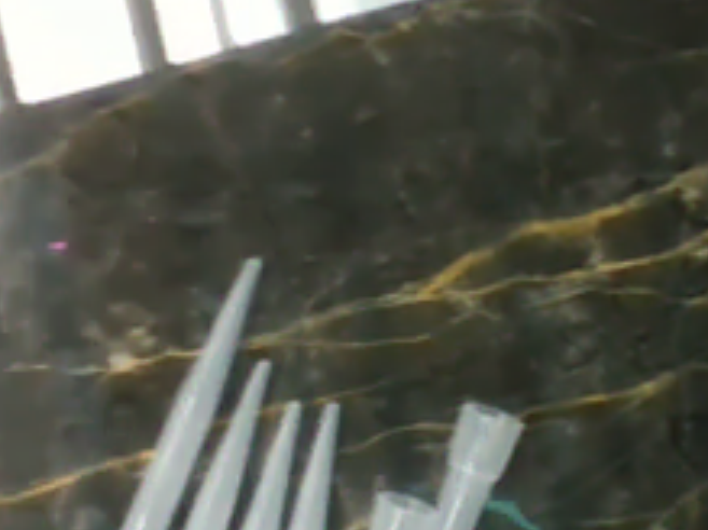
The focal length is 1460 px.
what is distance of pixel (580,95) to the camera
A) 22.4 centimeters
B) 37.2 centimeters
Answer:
B
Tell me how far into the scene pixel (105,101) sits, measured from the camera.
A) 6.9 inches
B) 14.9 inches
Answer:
B
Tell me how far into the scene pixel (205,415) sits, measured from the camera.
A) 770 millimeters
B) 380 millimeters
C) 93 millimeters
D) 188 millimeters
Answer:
B
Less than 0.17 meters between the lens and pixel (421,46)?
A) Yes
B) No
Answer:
B
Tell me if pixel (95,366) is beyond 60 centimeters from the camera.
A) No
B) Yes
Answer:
A
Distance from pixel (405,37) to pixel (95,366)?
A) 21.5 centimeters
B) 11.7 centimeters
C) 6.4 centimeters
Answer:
B
